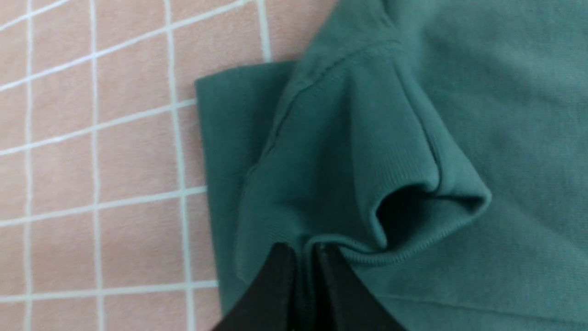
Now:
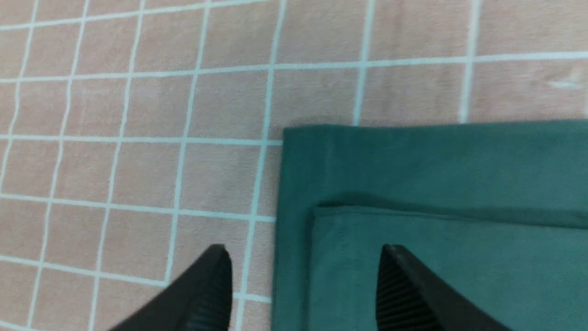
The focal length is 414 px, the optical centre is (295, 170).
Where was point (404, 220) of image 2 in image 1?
hidden
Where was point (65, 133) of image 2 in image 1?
out of view
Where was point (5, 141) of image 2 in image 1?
out of view
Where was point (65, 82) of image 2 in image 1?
out of view
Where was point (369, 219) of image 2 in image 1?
hidden
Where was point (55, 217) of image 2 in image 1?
out of view
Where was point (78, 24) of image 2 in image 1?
out of view
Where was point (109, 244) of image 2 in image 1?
out of view
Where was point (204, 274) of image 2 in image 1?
on the gripper
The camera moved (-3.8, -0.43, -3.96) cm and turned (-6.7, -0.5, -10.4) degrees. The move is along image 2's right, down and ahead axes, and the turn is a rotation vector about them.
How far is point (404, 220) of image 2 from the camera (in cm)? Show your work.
Match in image 1: hidden, so can't triangulate
Depth by eye ≈ 18.1 cm
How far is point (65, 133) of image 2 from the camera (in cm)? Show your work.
Match in image 1: out of view, so can't triangulate
Depth by eye ≈ 26.6 cm
